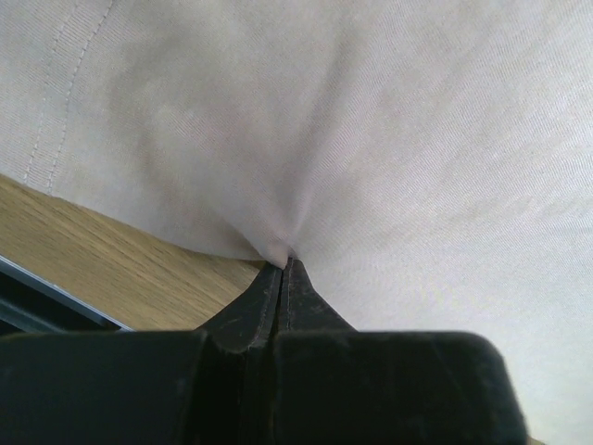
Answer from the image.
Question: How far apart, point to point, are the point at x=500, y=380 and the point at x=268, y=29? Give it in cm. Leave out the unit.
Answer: 10.1

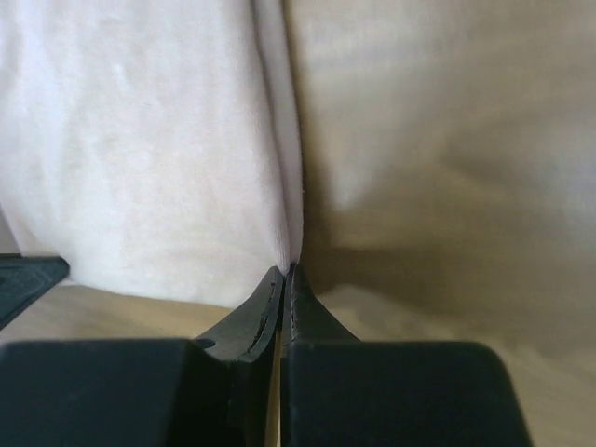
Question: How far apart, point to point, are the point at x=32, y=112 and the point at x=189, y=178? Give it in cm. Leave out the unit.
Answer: 11.9

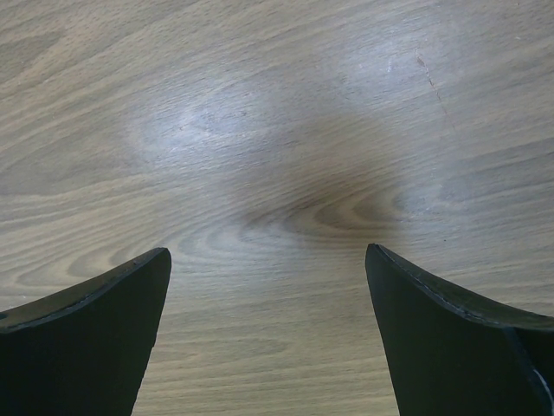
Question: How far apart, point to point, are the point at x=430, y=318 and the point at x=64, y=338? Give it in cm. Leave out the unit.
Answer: 8.8

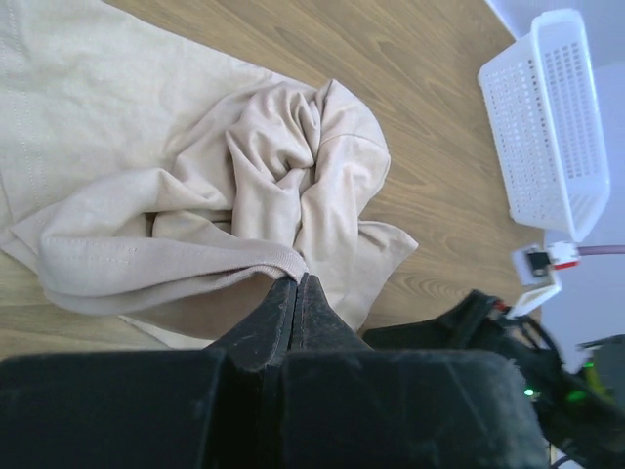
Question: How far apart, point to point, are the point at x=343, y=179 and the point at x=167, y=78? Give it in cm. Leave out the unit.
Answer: 16.1

